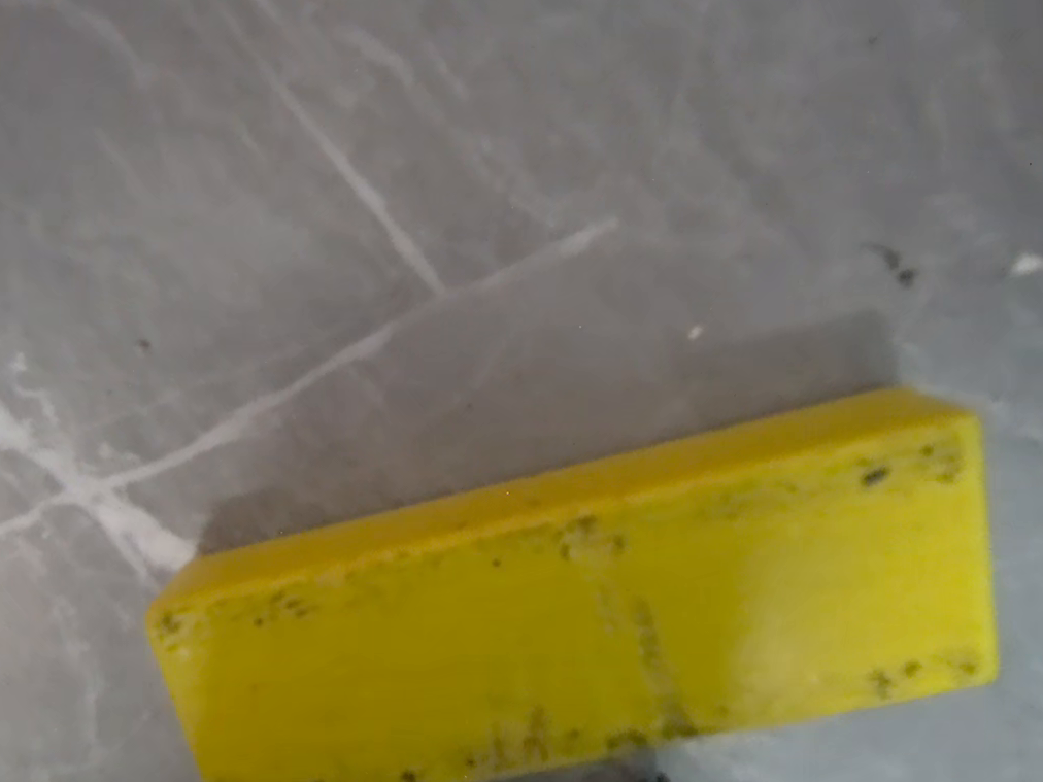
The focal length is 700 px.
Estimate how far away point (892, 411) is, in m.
0.07
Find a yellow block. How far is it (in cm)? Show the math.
Location: (748, 574)
Endpoints: (175, 702), (986, 524)
Size in the image = sqrt((986 - 175)**2 + (702 - 524)**2) = 830 px
Real size ~ 8.7 cm
Depth = focal length * real size / size in the image = 700 * 8.7 / 830 = 7.3 cm
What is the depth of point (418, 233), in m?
0.08
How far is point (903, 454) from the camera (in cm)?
6.8
